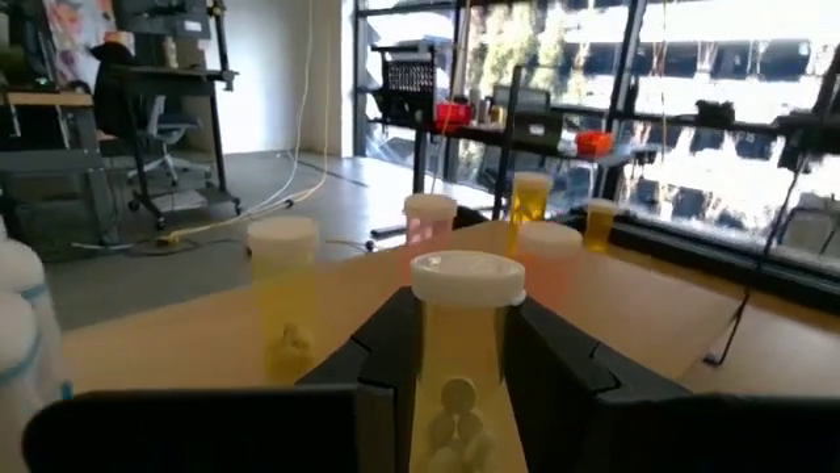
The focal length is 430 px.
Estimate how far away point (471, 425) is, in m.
0.10
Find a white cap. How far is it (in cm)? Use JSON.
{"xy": [460, 277], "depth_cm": 9.2}
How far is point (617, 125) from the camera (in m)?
2.09
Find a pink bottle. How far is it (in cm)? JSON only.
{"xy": [549, 242], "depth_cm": 16.8}
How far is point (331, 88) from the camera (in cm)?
254.6
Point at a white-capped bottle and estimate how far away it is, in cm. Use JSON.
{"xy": [21, 268], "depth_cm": 11.8}
